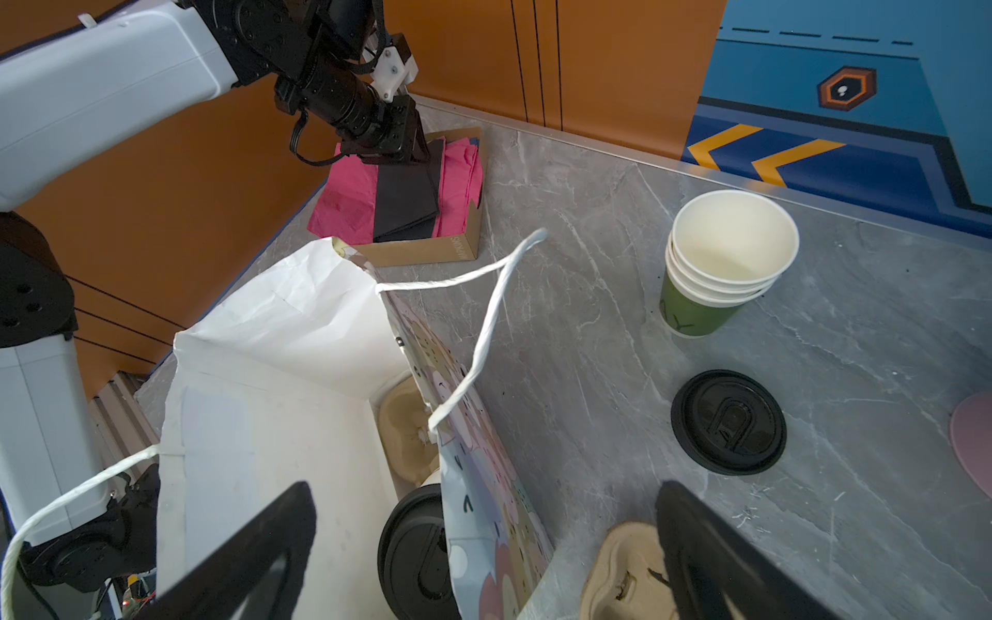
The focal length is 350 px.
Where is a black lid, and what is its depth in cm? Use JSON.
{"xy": [728, 420], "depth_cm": 32.1}
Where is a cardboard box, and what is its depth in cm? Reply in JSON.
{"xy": [452, 248], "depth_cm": 49.4}
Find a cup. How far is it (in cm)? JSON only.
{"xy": [731, 246], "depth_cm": 30.1}
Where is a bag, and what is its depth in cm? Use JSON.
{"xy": [291, 360], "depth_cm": 28.0}
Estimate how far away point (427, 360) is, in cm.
19.6
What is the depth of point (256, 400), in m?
0.248
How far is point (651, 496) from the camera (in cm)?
33.8
